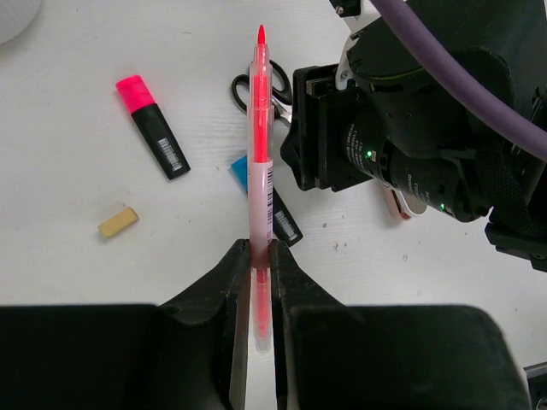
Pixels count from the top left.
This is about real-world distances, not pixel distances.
The distance of pixel (286, 71) from pixel (463, 102) is about 29 cm.
Pixel (463, 102) appears at a camera distance of 12 cm.
Comparing pixel (103, 55) with pixel (506, 316), the object at greater depth is pixel (506, 316).
Between pixel (418, 133) and pixel (349, 366), the one lying at greater depth is pixel (418, 133).
Of the two, pixel (286, 71) and pixel (279, 270), the farther is pixel (286, 71).
The 3D distance between pixel (279, 270) and pixel (506, 316) comes to 45 cm.
